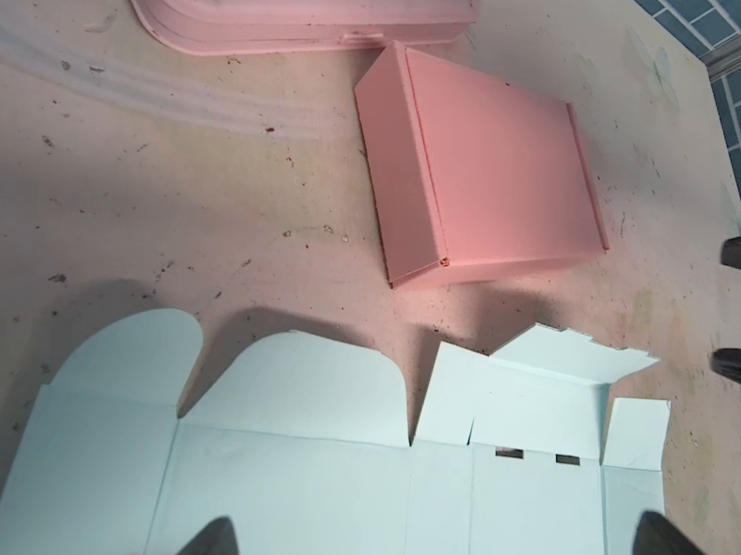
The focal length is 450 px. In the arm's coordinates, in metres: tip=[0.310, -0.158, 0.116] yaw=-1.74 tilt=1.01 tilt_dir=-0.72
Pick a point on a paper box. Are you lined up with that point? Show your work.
Paper box: pixel (465, 534)
Spot straight below the gripper: (244, 498)
Error right in the image: about 0.110 m
Error up in the image: about -0.023 m
Image right, in the arm's axes = (cos(yaw), sin(yaw)) = (cos(-1.74), sin(-1.74)) = (-0.168, -0.986)
Image up, in the arm's axes = (-sin(yaw), cos(yaw)) = (0.986, -0.168)
Move = error right * image right + error up * image up = 0.110 * (-0.168, -0.986) + (-0.023) * (0.986, -0.168) = (-0.041, -0.105) m
New position = tip + move = (0.310, -0.158) + (-0.041, -0.105) = (0.269, -0.263) m
Length of the move = sqrt((-0.041)^2 + (-0.105)^2) = 0.113 m
Lined up (within 0.02 m)? 0.113 >= 0.02, so no
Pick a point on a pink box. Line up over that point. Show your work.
Pink box: pixel (483, 190)
Spot straight below the gripper: (244, 498)
Error right in the image: about 0.085 m
Error up in the image: about 0.130 m
Image right, in the arm's axes = (cos(yaw), sin(yaw)) = (cos(-1.74), sin(-1.74)) = (-0.168, -0.986)
Image up, in the arm's axes = (-sin(yaw), cos(yaw)) = (0.986, -0.168)
Move = error right * image right + error up * image up = 0.085 * (-0.168, -0.986) + 0.130 * (0.986, -0.168) = (0.114, -0.106) m
New position = tip + move = (0.310, -0.158) + (0.114, -0.106) = (0.424, -0.264) m
Length of the move = sqrt(0.114^2 + (-0.106)^2) = 0.156 m
Lined up before the move (within 0.02 m)? 0.156 >= 0.02, so no
